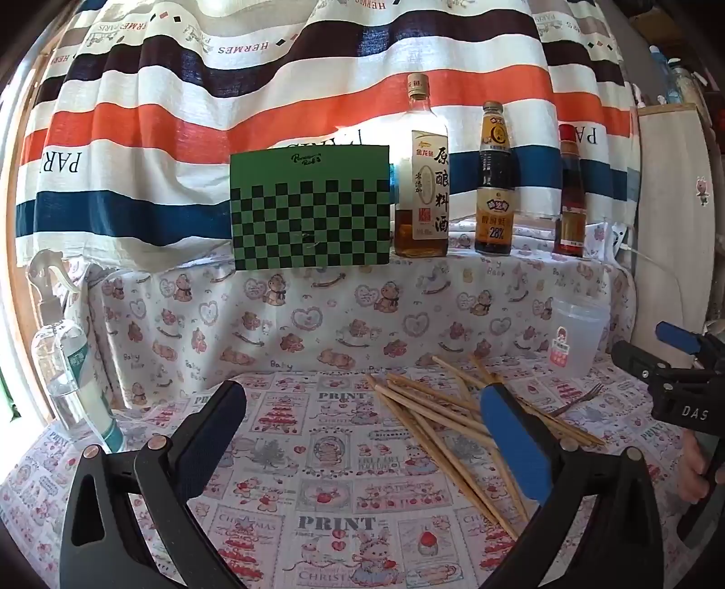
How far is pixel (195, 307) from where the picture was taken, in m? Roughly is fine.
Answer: 0.32 meters
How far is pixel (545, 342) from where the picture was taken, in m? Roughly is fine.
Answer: 0.38 meters
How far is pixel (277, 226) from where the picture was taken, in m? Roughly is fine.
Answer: 0.28 meters
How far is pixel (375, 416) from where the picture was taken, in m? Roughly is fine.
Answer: 0.27 meters
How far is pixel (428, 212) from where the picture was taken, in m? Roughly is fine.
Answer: 0.33 meters
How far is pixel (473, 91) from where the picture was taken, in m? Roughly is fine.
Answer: 0.32 meters
